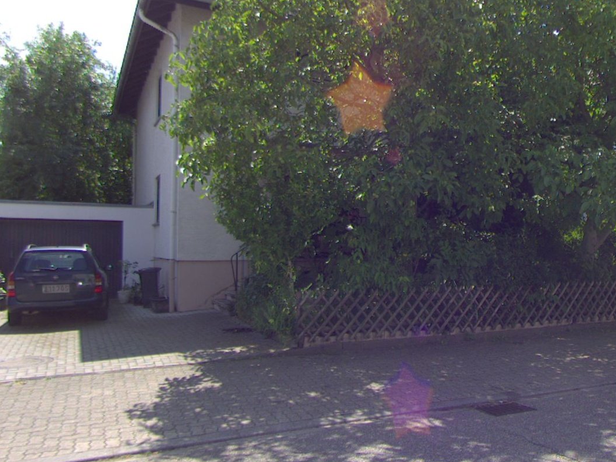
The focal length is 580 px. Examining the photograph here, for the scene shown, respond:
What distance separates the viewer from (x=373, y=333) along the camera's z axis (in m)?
8.88

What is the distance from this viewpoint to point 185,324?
9.88 metres

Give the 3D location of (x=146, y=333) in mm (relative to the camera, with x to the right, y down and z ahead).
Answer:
(-2339, 1465, 9064)

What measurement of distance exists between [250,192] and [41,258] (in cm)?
628

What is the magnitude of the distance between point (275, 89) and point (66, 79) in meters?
14.5

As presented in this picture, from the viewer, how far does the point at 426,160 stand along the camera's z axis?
8.31m

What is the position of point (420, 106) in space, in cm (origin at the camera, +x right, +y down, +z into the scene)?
(157, -166, 788)

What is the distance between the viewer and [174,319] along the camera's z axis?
34.5 ft

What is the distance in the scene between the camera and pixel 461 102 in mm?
8255

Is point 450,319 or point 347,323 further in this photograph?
point 450,319

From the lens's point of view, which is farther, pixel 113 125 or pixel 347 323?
pixel 113 125

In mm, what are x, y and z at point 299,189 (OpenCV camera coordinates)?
(-102, -553, 8162)

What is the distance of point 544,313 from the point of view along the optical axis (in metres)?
10.1

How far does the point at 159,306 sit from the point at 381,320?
5.48 meters

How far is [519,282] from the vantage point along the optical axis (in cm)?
985

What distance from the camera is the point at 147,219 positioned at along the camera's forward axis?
17.5m

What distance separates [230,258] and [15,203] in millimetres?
6516

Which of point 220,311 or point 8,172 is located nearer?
point 220,311

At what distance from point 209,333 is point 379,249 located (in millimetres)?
2817

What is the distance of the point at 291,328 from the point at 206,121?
120 inches

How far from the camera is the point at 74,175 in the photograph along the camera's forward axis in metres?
22.7

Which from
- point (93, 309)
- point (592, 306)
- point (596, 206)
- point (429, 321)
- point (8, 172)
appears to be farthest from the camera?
point (8, 172)

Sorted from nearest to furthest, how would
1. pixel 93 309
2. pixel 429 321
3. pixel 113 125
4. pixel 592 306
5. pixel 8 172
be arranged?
pixel 429 321
pixel 592 306
pixel 93 309
pixel 8 172
pixel 113 125
